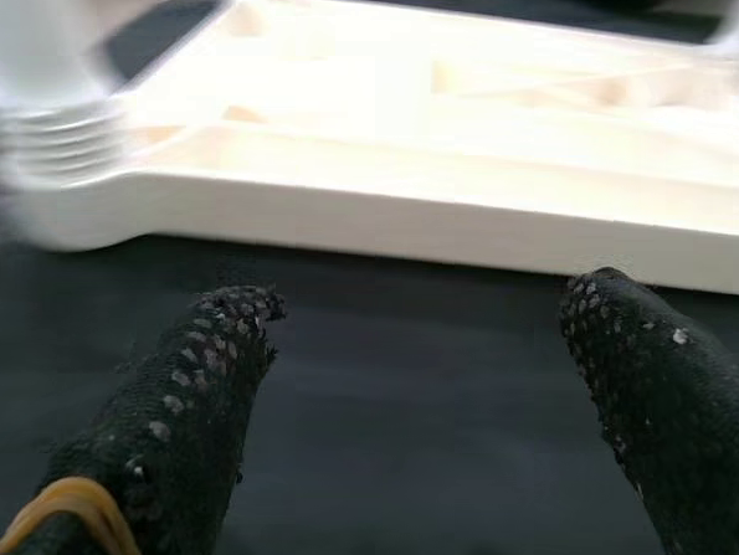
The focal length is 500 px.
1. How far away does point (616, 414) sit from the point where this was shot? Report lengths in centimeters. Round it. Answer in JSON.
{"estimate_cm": 8}
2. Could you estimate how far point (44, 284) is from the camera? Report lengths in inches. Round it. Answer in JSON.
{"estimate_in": 9}
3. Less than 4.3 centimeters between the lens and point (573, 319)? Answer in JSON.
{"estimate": false}
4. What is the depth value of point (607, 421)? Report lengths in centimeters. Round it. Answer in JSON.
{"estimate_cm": 9}
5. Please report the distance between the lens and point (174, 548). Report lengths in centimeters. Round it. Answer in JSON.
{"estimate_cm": 6}
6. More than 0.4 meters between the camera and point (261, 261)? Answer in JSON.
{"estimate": false}
